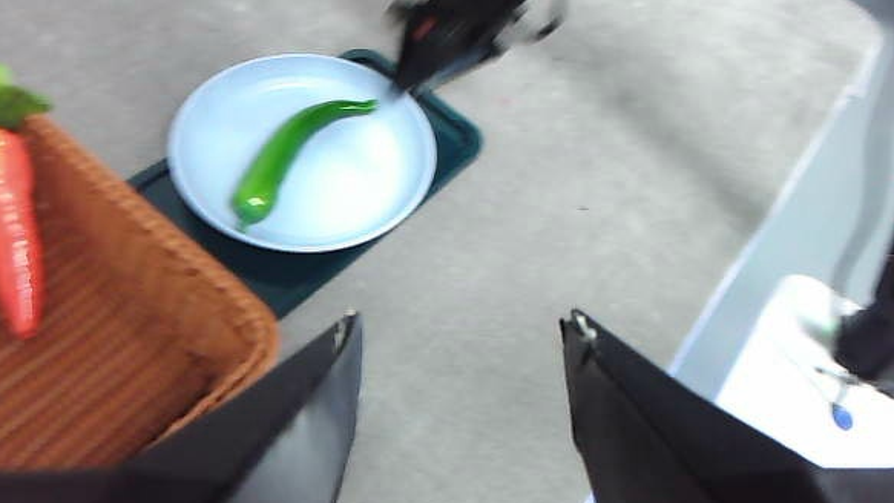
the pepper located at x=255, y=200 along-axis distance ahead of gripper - 0.358 metres
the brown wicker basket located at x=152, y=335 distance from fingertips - 0.387 metres
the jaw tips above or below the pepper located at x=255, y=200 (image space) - below
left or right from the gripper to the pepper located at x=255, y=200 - left
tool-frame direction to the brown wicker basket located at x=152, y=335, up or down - down
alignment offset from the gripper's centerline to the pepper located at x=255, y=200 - left by 0.153 metres and down by 0.110 metres
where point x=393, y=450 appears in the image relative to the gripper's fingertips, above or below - below
